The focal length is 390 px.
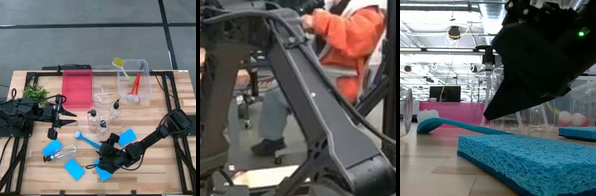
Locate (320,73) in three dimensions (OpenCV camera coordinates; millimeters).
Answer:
(22, -25, 424)

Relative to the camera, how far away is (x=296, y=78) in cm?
40.8

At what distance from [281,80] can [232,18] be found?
0.310ft

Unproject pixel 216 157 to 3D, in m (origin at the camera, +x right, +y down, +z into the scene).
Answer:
(-0.142, 0.102, 0.651)

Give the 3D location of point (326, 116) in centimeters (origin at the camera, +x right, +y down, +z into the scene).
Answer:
(2.6, 1.9, 39.1)

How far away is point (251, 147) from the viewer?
8.954 feet

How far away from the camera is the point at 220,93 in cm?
56.3

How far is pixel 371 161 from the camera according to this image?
37.4 centimetres

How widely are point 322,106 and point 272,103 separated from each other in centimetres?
212.0

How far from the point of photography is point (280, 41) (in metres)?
0.43

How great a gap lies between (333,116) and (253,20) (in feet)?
0.47

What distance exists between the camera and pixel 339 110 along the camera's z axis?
1.333 feet

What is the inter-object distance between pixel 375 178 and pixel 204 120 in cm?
32.4

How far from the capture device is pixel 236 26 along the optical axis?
45.9 cm

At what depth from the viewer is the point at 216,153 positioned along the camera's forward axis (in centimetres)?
64.6

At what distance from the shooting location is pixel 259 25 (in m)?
0.44
